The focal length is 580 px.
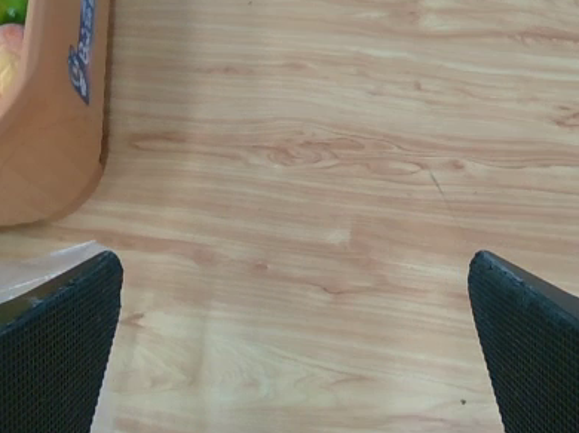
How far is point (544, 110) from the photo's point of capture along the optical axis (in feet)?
1.59

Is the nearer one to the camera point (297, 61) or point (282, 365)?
point (282, 365)

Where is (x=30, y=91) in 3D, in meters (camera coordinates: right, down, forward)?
(-0.162, -0.079, 0.357)

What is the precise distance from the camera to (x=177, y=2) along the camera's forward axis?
1.862 ft

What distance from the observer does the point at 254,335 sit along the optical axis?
449 millimetres

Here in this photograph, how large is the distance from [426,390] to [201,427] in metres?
0.17

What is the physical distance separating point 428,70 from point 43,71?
0.32m

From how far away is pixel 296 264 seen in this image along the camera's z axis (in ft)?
1.52

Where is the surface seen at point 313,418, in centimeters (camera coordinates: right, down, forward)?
(1.8, 14.7, 42.4)

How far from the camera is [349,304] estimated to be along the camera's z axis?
1.471ft

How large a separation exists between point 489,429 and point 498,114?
0.25 meters

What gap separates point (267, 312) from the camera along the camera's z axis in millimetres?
454

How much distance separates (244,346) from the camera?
0.45 m

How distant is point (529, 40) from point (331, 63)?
0.18 metres

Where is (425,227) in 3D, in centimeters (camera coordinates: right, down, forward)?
(10.9, 0.9, 46.2)

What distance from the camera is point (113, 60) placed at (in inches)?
21.74

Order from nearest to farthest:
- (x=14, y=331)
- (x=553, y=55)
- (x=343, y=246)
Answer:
(x=14, y=331)
(x=343, y=246)
(x=553, y=55)

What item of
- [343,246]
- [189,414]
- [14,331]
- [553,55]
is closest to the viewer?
[14,331]

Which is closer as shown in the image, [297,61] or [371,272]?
[371,272]

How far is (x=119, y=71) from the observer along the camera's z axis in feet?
1.79

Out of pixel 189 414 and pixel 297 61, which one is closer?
pixel 189 414

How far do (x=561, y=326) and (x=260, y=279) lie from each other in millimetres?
373

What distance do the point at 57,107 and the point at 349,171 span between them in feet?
0.76
